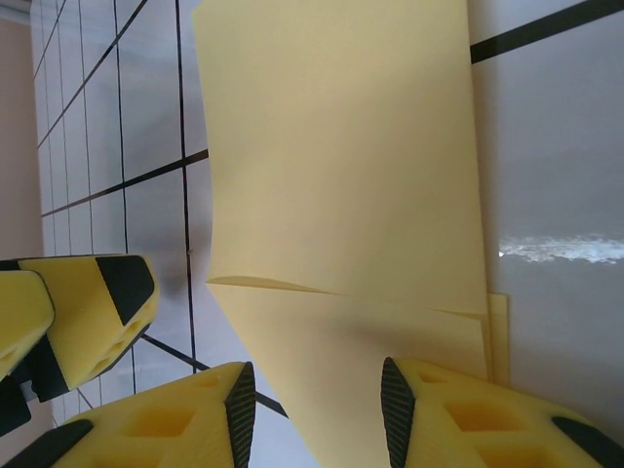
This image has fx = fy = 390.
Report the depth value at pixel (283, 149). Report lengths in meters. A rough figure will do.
0.13
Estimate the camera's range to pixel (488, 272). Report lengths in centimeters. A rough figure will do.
8
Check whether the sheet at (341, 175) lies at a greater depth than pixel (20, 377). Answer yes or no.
No
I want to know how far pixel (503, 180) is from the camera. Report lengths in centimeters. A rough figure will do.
8
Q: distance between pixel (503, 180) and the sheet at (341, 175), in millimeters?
43
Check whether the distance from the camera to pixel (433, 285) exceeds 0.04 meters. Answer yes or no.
Yes
